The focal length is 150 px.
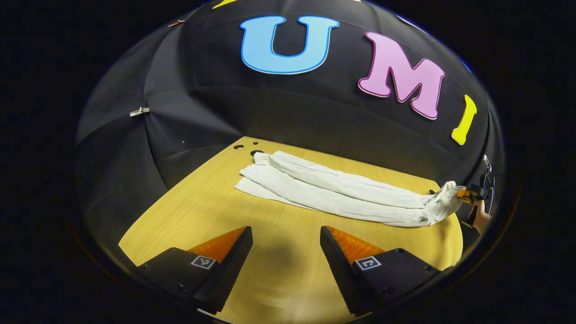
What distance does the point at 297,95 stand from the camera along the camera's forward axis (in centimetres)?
44.0

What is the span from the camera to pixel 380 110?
1.278 ft

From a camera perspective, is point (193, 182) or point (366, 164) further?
point (366, 164)

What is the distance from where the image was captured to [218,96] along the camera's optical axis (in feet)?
1.638

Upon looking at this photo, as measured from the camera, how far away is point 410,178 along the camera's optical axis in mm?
512

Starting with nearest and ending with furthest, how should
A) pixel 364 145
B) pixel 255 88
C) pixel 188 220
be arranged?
1. pixel 188 220
2. pixel 255 88
3. pixel 364 145

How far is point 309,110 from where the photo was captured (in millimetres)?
475

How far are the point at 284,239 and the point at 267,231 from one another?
0.039m

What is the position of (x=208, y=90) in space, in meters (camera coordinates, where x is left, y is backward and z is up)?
(0.349, -0.478, 0.369)

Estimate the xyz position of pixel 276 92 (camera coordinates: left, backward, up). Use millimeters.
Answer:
(41, -450, 287)

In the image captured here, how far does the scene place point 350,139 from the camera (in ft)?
1.706

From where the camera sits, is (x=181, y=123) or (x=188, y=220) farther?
(x=181, y=123)

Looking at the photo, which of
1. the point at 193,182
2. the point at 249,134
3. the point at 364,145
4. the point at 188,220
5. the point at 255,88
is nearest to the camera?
the point at 188,220

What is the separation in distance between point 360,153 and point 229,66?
2.166 feet

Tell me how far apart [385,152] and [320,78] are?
1.378ft

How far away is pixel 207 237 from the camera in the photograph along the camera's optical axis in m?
0.221

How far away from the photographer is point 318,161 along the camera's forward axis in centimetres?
55.6

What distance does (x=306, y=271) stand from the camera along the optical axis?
190mm

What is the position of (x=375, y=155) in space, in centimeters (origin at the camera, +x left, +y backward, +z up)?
(-37.5, -53.6, 4.3)

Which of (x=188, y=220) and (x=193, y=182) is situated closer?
(x=188, y=220)

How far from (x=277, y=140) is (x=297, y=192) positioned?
330 mm

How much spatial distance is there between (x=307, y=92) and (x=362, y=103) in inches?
7.55

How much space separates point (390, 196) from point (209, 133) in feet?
2.768
